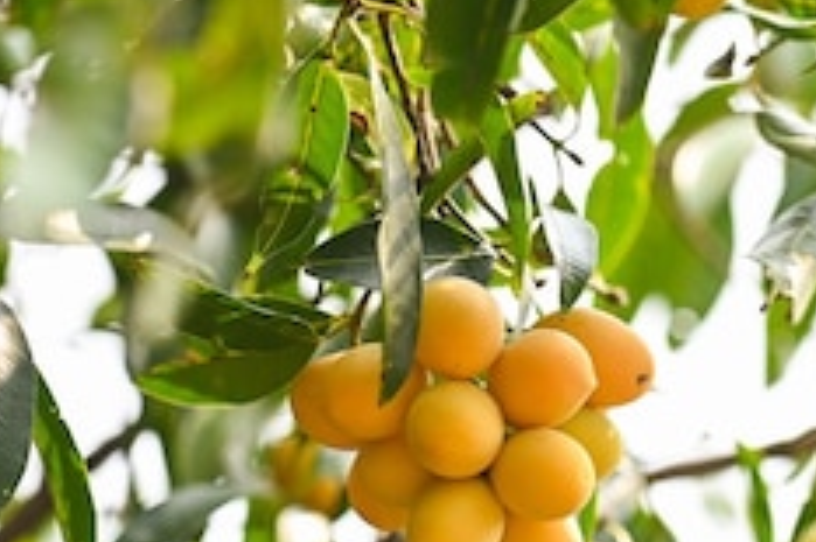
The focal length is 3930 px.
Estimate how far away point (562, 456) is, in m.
1.360
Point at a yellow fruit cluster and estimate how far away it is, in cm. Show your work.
Location: (481, 435)
Opposite edges: (302, 435), (649, 386)
Apparent span = sqrt((649 - 302)^2 + (435 - 386)^2) = 350 px
Actual span: about 12.2 cm
Distance from the camera = focal length * actual span / apparent span = 3930 * 12.2 / 350 = 137.0 cm
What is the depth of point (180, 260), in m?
1.437
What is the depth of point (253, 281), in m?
1.466
